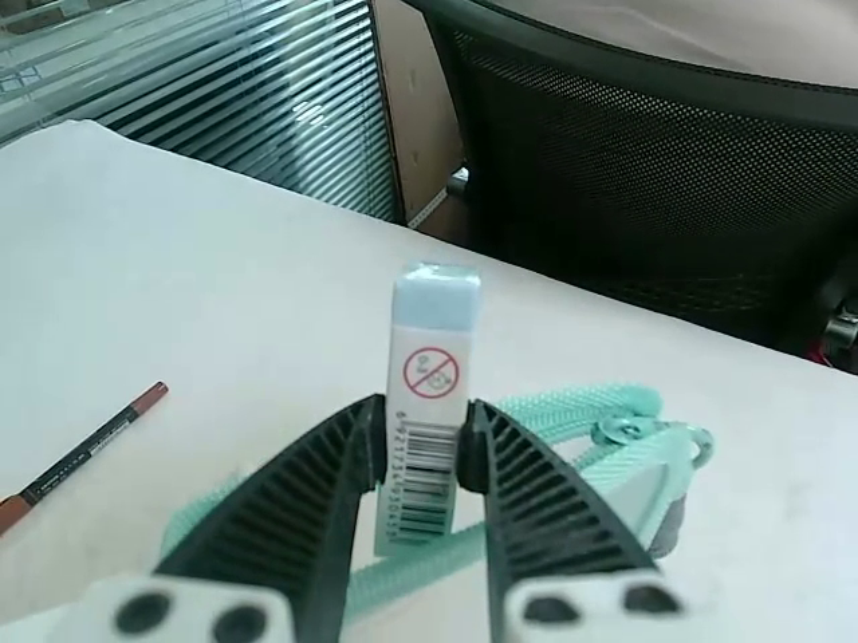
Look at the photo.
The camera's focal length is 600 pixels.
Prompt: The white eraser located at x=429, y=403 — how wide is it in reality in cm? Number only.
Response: 1.7

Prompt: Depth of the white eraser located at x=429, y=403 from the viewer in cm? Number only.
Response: 13.2

